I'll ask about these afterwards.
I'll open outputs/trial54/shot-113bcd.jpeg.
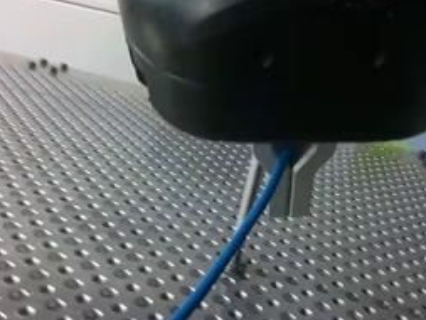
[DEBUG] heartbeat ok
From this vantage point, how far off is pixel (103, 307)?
It's about 27.3 centimetres away.
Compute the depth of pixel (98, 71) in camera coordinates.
About 121.3 centimetres.
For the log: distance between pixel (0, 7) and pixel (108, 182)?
roughly 95.2 centimetres
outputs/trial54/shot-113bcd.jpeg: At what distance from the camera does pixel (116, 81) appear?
The camera is 72.1 centimetres from pixel (116, 81).
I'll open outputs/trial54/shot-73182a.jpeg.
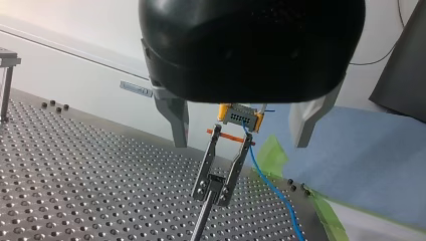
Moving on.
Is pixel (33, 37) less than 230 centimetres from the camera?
yes
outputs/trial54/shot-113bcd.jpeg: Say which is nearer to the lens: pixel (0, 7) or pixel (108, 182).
Closer: pixel (108, 182)
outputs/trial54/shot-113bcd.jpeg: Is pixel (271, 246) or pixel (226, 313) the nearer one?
The nearer one is pixel (226, 313).
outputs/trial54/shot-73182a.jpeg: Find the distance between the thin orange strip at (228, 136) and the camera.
23.8 centimetres or so.
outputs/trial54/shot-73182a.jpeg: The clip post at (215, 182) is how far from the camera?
It's roughly 24.6 centimetres from the lens.
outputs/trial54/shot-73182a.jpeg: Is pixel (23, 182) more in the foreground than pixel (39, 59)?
yes
